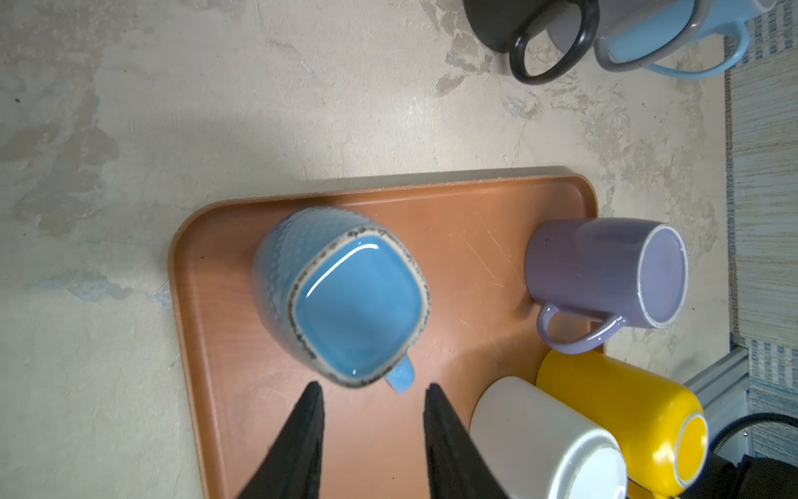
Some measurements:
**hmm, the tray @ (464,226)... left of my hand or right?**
right

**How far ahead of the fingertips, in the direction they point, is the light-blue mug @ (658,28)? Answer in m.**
0.275

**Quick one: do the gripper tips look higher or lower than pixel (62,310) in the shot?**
Lower.

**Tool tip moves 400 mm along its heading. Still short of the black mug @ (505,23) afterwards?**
No.

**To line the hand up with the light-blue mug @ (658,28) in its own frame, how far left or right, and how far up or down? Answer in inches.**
right 11.1 / up 5.5

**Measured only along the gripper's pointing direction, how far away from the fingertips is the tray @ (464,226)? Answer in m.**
0.161

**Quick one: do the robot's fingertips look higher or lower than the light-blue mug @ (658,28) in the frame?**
Lower.

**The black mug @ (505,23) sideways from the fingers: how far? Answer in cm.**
right 10.5

